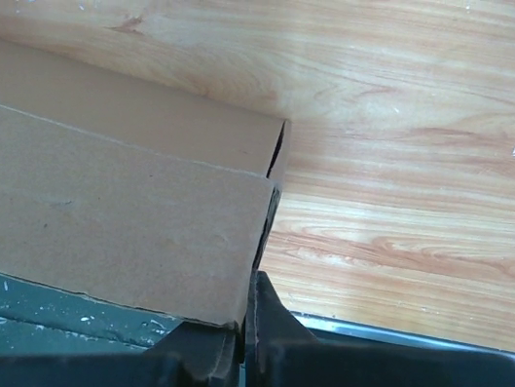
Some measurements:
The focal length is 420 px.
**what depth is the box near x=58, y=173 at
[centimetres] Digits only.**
13.0

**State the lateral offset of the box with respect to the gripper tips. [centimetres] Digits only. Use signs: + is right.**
-5.1

